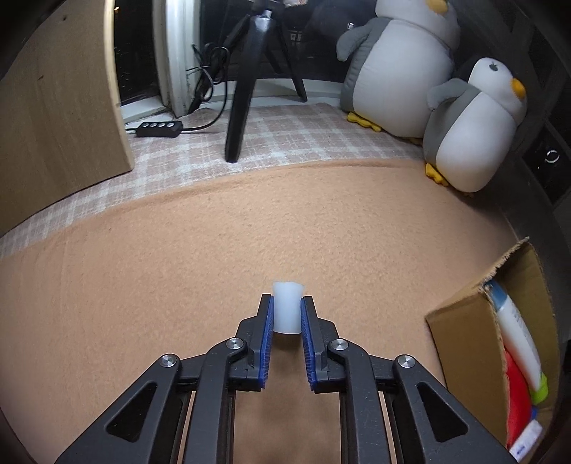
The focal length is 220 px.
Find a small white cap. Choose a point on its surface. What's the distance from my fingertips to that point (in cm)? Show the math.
Where the fingertips would meet: pixel (286, 300), depth ~ 13.1 cm
Small white cap: pixel (286, 306), depth ~ 11.6 cm
Ahead = object depth - fingertip depth = 11.6 - 13.1 = -1.5 cm
Right of the fingertips ~ 0.0 cm
Down from the fingertips ~ 0.0 cm
Distance = sqrt(ahead**2 + right**2 + down**2) = sqrt((-1.5)**2 + 0.0**2 + 0.0**2) = 1.5 cm
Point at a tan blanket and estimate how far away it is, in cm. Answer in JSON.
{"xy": [178, 257], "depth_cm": 14.7}
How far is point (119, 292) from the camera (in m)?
0.125
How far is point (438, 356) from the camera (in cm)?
13.1
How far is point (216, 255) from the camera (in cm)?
15.2
